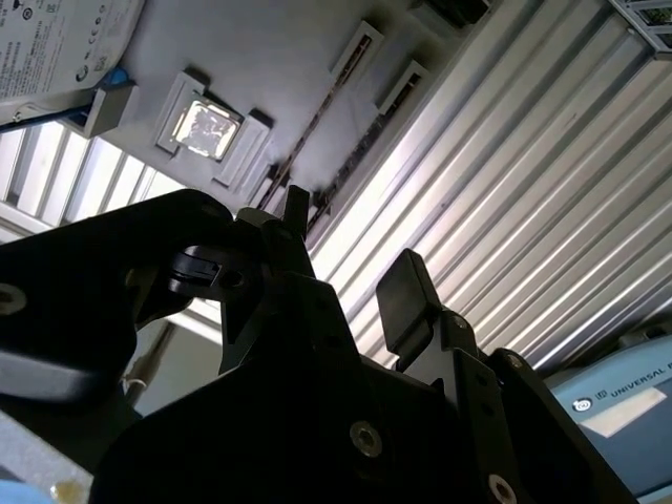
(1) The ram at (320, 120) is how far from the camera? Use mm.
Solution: Estimated at 276 mm.
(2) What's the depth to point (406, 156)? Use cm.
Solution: Looks like 30 cm.
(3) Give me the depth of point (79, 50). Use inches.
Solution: Looks like 8 in.
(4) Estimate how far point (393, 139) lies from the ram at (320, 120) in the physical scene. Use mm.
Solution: Roughly 52 mm.
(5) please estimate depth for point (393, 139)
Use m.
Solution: Close to 0.29 m.
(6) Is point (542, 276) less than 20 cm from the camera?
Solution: No
